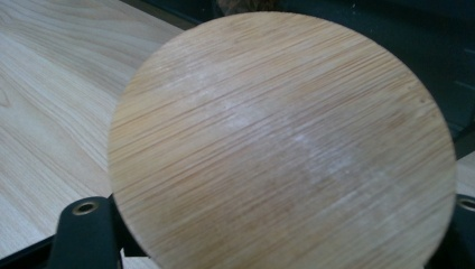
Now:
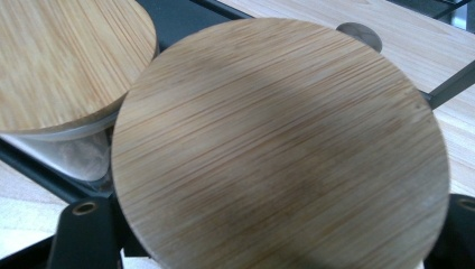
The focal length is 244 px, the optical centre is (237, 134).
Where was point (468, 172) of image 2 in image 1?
out of view
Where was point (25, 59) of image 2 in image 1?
out of view
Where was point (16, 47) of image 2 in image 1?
out of view
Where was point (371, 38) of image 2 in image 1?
out of view
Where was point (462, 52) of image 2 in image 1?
out of view
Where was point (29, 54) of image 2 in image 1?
out of view
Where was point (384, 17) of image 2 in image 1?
out of view
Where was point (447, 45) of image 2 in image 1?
out of view
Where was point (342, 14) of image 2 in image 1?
out of view
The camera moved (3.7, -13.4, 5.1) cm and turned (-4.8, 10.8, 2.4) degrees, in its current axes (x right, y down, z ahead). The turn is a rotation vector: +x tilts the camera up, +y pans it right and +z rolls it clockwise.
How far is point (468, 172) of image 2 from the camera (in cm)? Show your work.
Same point in image 1: out of view, so can't triangulate
Depth by eye ≈ 19.2 cm
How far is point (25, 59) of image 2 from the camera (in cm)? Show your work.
Same point in image 1: out of view, so can't triangulate
Depth by eye ≈ 7.6 cm
